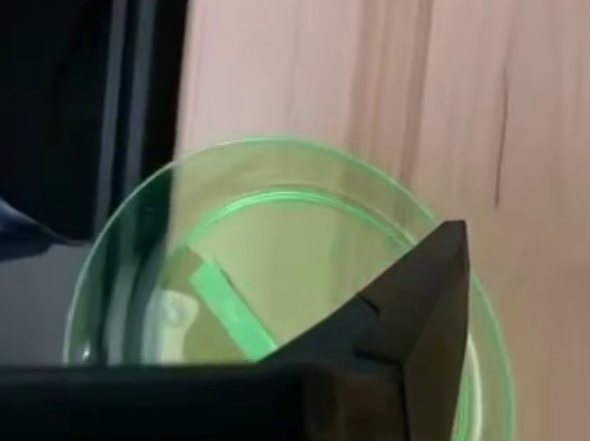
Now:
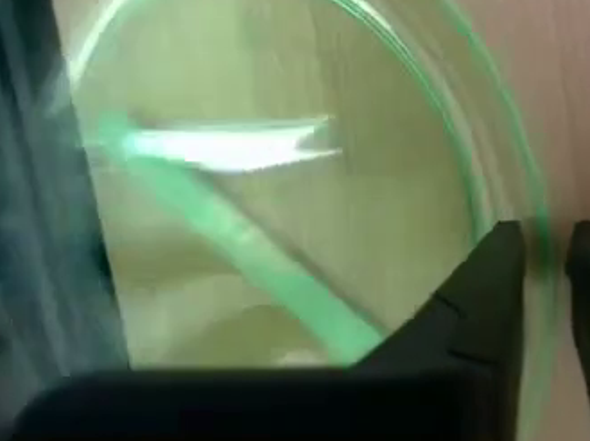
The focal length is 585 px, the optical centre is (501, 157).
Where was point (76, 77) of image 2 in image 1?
[180, 247]
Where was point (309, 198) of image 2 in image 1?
hidden
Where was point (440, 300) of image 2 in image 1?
on the gripper
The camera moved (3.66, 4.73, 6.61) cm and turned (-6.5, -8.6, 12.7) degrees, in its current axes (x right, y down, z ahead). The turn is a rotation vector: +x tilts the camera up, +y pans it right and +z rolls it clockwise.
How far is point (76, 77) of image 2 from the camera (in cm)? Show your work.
Match in image 1: (180, 247)
Lens distortion: too large to triangulate
Depth ≈ 14.6 cm
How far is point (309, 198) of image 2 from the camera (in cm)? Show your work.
Match in image 1: hidden, so can't triangulate
Depth ≈ 12.7 cm
